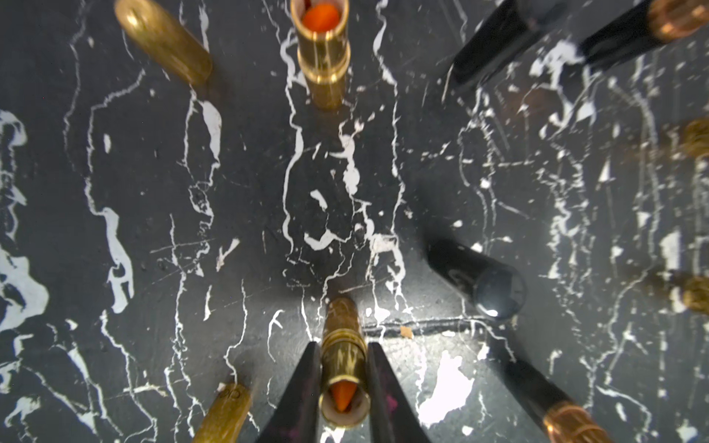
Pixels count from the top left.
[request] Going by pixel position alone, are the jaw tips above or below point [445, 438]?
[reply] Above.
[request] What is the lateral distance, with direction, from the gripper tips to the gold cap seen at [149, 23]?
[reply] Left 7.3 centimetres.
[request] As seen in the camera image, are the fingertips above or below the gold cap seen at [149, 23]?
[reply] Below.
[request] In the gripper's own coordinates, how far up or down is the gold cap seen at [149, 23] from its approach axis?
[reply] Up 10.6 centimetres.
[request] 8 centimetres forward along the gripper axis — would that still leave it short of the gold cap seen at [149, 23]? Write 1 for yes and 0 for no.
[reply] 0
